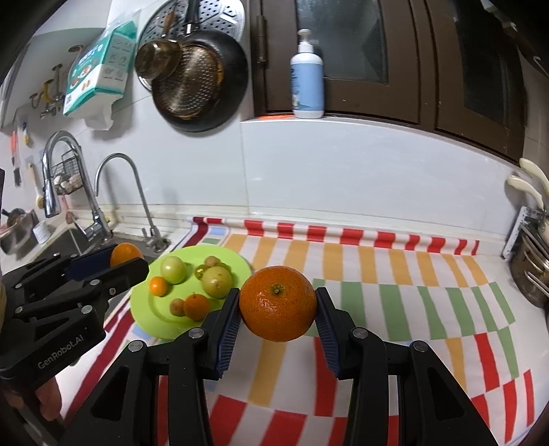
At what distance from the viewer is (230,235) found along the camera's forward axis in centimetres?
47.5

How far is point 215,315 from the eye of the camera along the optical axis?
0.09 meters

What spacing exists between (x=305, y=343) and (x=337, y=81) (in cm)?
46.7

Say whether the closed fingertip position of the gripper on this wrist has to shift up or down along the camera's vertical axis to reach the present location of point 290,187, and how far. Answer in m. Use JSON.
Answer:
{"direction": "up", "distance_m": 0.135}

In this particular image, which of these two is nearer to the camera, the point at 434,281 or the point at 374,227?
the point at 434,281

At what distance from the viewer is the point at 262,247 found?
1.419 feet

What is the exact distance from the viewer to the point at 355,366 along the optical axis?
0.06 meters

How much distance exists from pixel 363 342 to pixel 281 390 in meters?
0.19

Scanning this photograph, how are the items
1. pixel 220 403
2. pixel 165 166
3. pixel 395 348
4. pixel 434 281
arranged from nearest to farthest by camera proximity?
pixel 395 348, pixel 220 403, pixel 434 281, pixel 165 166

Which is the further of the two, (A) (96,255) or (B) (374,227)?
(B) (374,227)

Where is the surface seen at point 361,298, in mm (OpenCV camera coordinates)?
(133, 99, 306)

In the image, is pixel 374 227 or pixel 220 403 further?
pixel 374 227

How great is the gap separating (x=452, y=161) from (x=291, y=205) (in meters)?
0.36

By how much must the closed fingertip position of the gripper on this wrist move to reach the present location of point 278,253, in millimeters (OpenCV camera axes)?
(1, -3, 287)

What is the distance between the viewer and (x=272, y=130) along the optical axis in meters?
0.36

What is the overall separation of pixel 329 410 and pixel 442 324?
22.1 centimetres

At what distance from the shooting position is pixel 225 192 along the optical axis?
1.491 ft

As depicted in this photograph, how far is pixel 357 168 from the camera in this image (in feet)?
1.19

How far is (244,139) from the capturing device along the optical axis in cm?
37.8

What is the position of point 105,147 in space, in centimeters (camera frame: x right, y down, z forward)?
(-52.9, -27.3, 44.5)

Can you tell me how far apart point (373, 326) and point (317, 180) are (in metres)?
0.28

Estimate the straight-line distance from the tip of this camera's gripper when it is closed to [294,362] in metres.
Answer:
0.16

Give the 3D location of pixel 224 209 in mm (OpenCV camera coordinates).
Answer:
(-122, -63, 477)

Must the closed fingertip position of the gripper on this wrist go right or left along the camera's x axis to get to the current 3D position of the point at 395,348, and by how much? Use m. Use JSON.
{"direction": "right", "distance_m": 0.047}

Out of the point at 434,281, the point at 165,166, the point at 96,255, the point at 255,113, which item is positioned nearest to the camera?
the point at 96,255

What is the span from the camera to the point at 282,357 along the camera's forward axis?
23.4 cm

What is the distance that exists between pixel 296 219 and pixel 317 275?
13.4 cm
